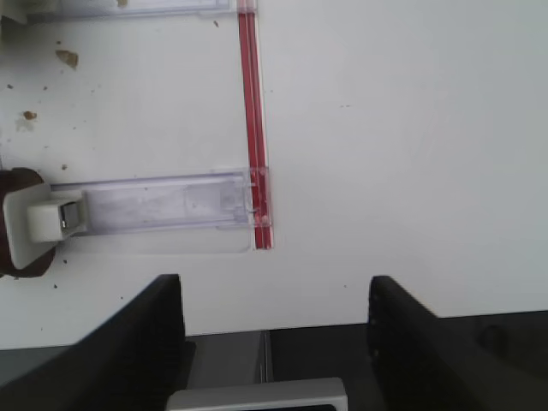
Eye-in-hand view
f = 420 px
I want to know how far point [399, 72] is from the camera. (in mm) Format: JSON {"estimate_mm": 266}
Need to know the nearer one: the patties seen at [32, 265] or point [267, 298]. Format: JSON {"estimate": "patties seen at [32, 265]"}
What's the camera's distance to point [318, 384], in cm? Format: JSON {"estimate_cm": 27.3}
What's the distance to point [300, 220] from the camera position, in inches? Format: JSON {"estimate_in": 10.9}
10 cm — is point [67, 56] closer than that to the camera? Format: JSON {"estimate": false}
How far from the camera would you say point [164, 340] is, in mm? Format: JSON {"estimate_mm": 103}
